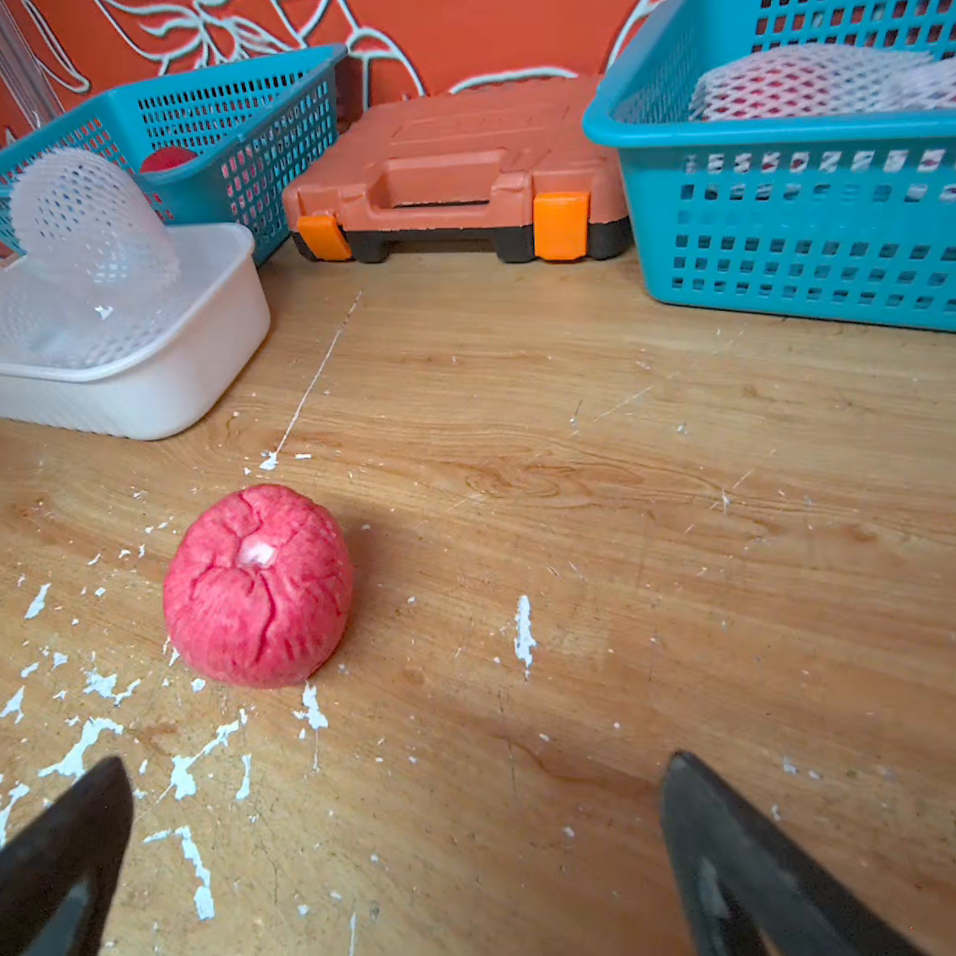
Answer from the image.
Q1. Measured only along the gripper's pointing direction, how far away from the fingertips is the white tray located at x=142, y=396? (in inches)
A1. approximately 9.7 inches

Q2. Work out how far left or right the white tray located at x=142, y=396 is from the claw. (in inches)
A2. left by 6.1 inches

